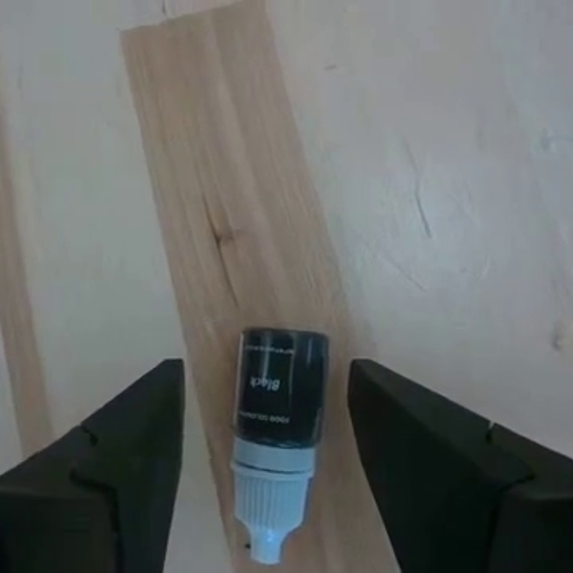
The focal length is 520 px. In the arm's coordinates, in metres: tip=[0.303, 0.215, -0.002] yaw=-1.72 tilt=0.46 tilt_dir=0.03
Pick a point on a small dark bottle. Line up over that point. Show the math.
Small dark bottle: pixel (276, 422)
Spot straight below the gripper: (268, 378)
Offset right in the picture ≈ 0.001 m
Offset up in the picture ≈ -0.009 m
Picture right, in the arm's axes = (cos(yaw), sin(yaw)) = (cos(-1.72), sin(-1.72)) = (-0.149, -0.989)
Picture up, in the arm's axes = (-sin(yaw), cos(yaw)) = (0.989, -0.149)
Move = offset right * picture right + offset up * picture up = 0.001 * (-0.149, -0.989) + (-0.009) * (0.989, -0.149) = (-0.009, 0.000) m
Goal = tip + move = (0.303, 0.215) + (-0.009, 0.000) = (0.294, 0.215) m
Distance to move = sqrt((-0.009)^2 + 0.000^2) = 0.009 m
Lined up before moving (within 0.02 m)? 0.009 < 0.02, so yes
